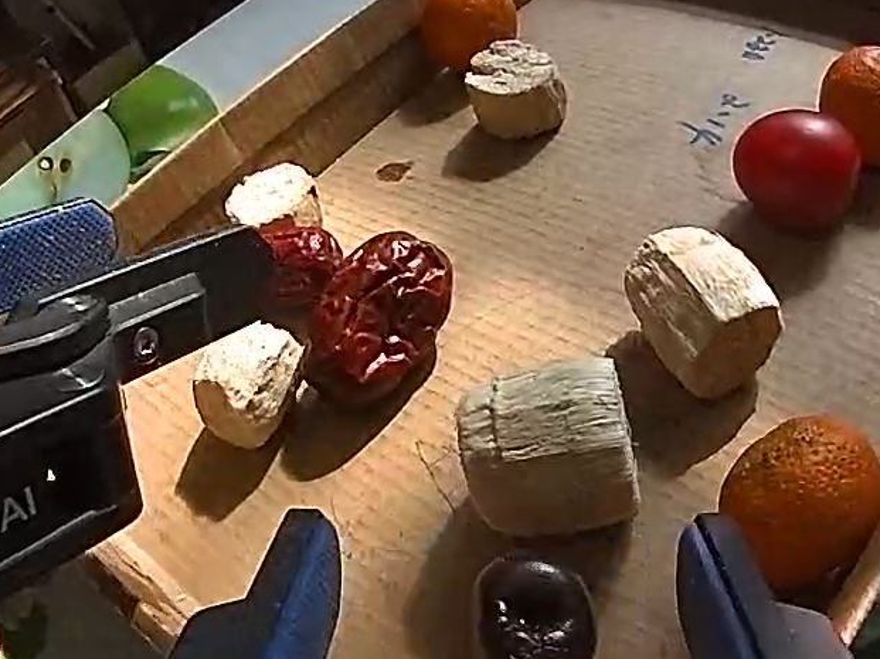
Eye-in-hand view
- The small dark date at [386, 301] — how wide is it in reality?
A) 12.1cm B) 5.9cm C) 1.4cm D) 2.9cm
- D
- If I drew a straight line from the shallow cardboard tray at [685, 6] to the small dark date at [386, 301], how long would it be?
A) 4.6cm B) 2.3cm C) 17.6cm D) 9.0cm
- C
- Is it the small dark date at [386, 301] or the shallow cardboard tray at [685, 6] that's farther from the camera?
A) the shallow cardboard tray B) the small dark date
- A
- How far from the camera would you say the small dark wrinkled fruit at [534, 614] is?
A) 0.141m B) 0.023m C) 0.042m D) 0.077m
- A
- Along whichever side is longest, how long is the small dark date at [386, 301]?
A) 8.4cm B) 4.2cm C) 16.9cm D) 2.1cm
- B
